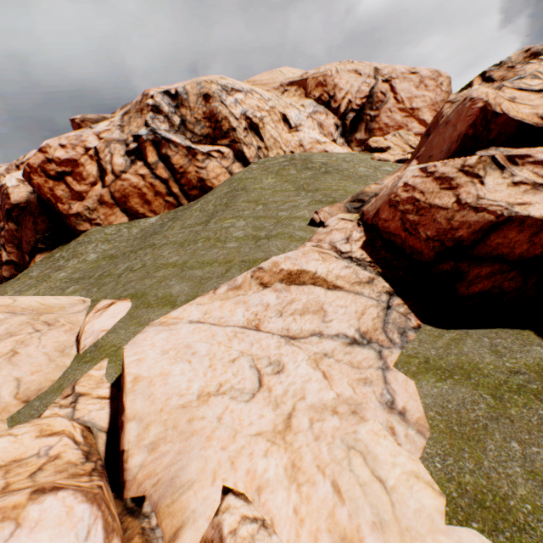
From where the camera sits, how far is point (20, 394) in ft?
27.7

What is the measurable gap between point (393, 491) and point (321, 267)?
652 cm

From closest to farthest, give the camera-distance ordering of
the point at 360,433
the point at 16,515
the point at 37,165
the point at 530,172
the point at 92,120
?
the point at 16,515
the point at 360,433
the point at 530,172
the point at 37,165
the point at 92,120

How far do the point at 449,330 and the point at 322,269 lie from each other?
428cm

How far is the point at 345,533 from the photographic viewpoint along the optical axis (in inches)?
165

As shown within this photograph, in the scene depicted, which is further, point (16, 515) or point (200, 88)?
point (200, 88)

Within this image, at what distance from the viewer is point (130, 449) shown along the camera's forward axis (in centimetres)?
527

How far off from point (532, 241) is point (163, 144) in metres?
32.7

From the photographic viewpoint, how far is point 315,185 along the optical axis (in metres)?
23.1

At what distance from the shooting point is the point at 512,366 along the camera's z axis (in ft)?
21.1

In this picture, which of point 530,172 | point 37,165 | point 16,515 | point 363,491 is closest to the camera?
point 16,515

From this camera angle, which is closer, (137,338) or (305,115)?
(137,338)

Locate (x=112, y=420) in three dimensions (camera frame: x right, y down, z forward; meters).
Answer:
(-4.02, 3.76, 6.86)

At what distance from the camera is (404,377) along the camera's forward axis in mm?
6961

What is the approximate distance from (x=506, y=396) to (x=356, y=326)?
3.65 metres

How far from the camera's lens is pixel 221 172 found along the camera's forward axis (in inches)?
1275

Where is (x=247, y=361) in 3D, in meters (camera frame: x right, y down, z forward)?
(-0.64, 2.36, 7.15)

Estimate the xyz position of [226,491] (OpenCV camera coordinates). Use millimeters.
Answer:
(-706, 3491, 4305)

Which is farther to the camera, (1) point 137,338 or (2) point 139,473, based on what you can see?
(1) point 137,338

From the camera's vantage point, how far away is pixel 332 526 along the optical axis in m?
4.27

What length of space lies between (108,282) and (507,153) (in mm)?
20701

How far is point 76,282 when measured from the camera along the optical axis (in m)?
21.0

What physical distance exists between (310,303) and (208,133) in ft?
103
